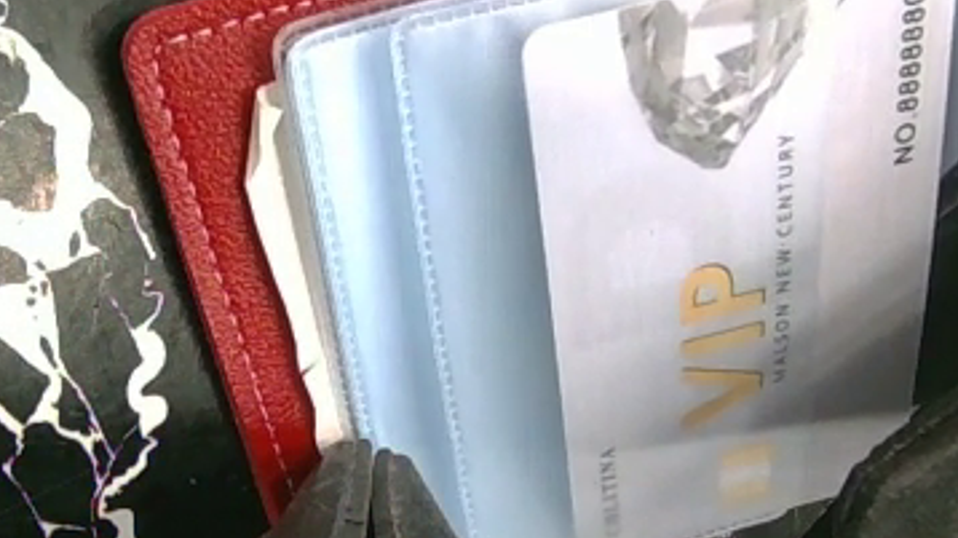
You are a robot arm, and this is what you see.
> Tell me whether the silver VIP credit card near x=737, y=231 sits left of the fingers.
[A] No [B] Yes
A
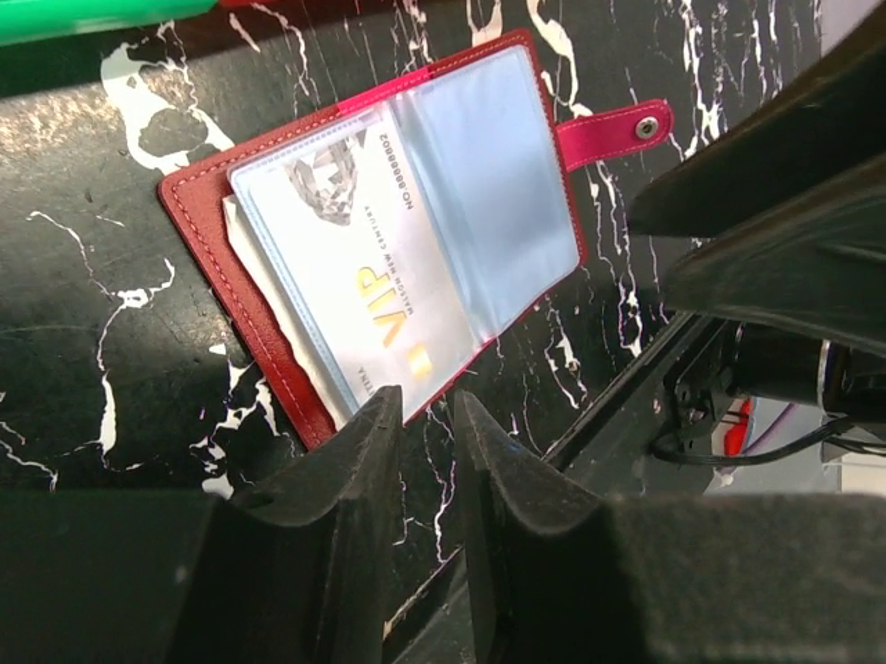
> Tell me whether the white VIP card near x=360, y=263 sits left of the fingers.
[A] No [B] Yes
B
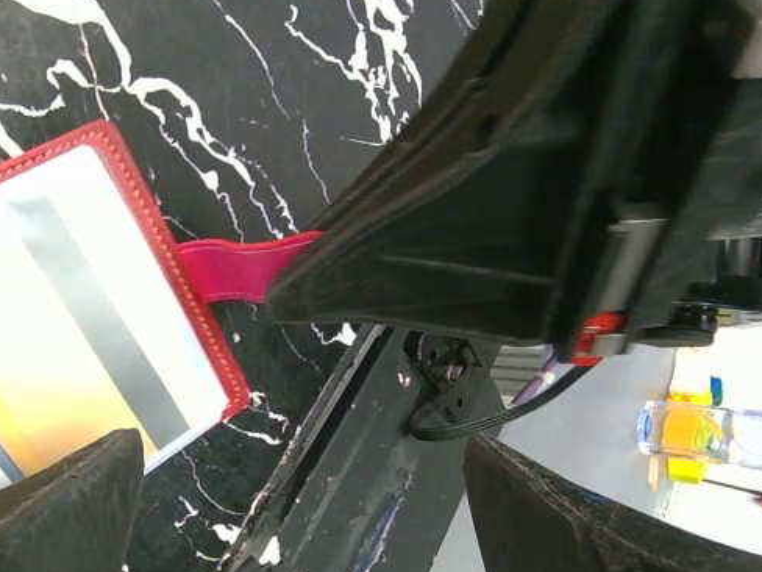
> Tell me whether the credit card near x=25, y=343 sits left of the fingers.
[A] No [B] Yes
B
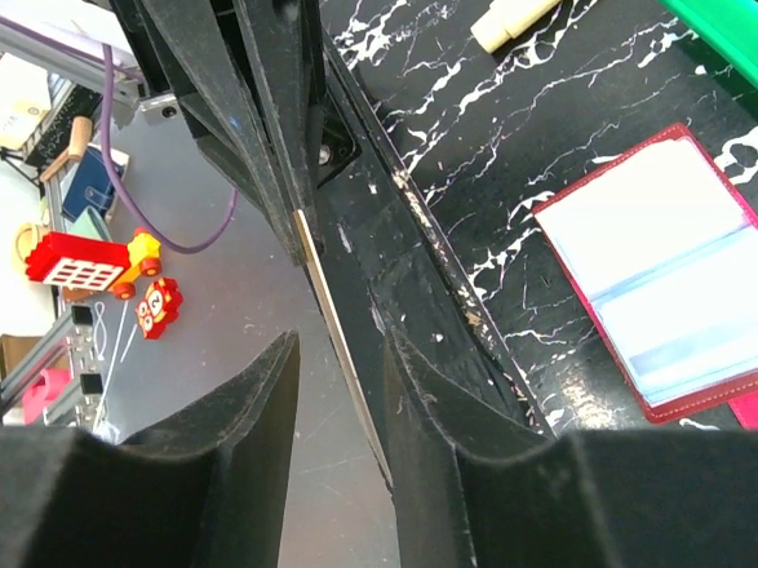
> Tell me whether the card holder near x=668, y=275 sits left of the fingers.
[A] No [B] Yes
A
